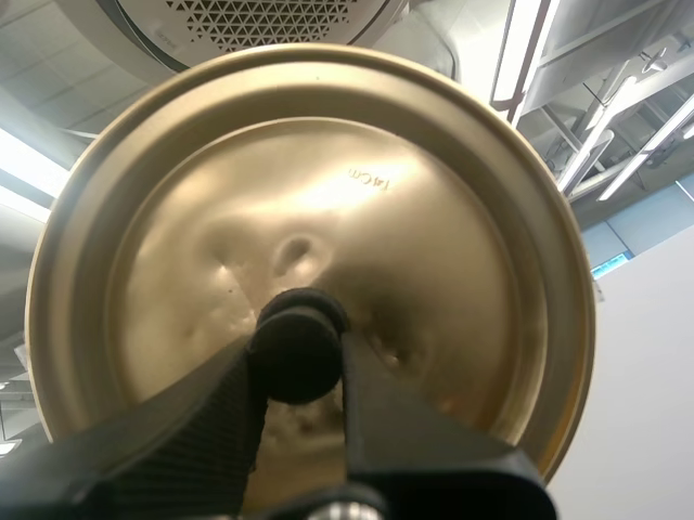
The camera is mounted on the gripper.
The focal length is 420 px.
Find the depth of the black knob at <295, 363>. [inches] 4.6in
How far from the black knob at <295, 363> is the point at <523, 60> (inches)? 42.3in
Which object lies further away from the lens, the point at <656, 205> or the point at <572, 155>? the point at <656, 205>
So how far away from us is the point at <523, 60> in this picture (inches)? 38.5in
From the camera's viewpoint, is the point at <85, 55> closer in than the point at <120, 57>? no
